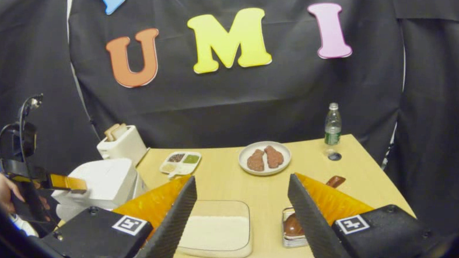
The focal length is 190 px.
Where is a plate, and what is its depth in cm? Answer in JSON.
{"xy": [258, 146], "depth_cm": 76.2}
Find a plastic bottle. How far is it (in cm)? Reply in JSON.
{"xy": [333, 122], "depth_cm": 59.2}
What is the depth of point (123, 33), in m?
0.76
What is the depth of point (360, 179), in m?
0.47
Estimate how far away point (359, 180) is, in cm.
46.6
